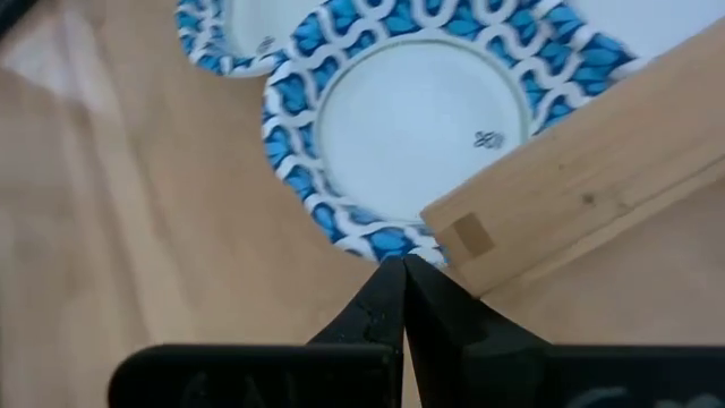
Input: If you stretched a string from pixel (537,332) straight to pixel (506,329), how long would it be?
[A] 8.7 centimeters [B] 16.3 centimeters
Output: B
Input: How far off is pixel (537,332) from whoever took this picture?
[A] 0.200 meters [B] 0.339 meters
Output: A
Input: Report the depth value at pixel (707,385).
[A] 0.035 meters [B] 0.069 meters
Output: A
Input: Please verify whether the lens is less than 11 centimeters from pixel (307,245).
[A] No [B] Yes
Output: A
